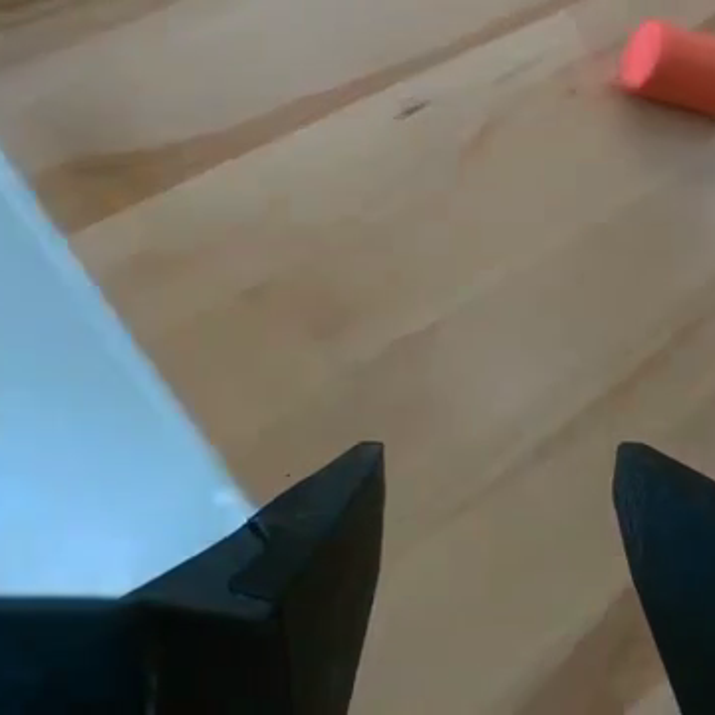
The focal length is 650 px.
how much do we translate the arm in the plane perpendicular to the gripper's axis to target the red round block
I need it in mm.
96mm to the right, then 79mm up
